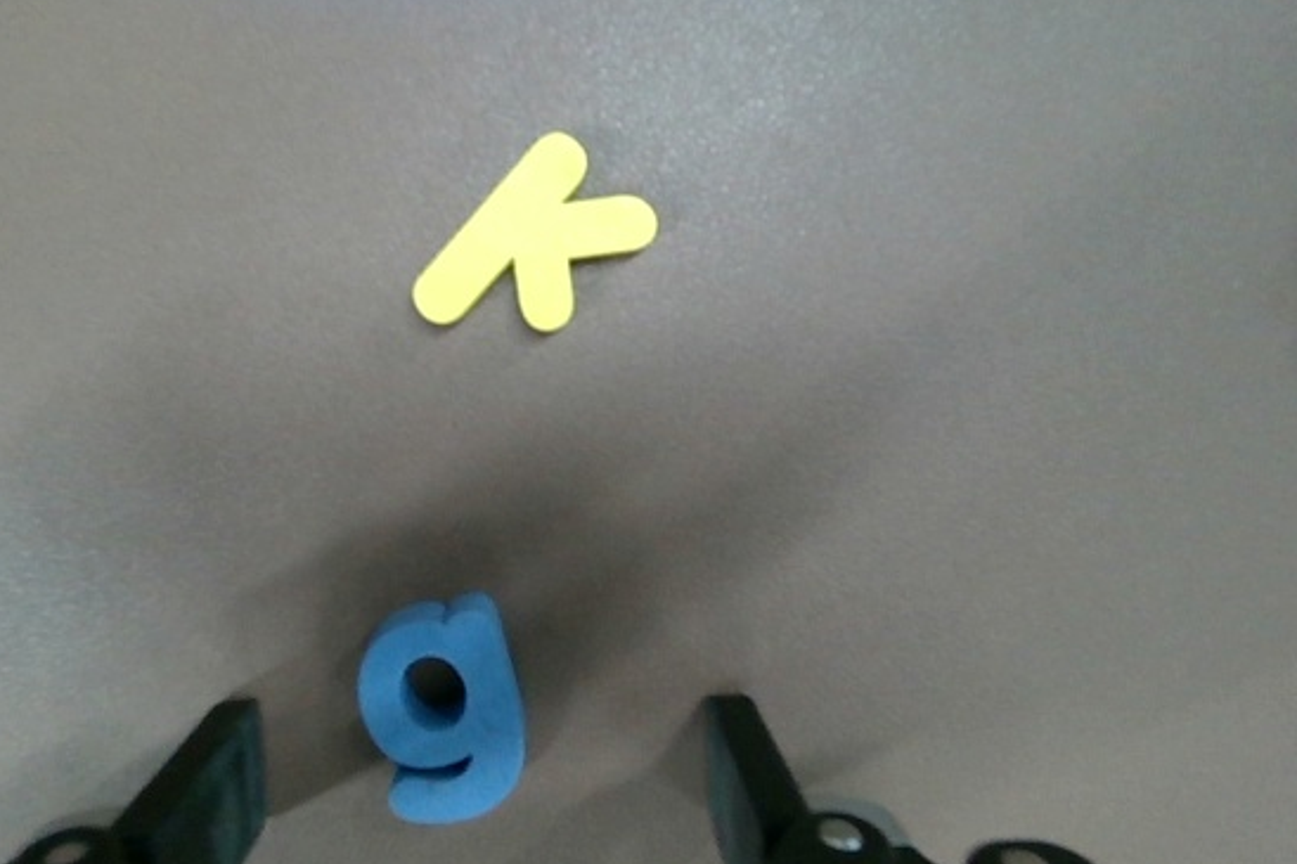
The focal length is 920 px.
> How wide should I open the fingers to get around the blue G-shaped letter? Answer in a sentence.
That'd be about 2.4 cm.
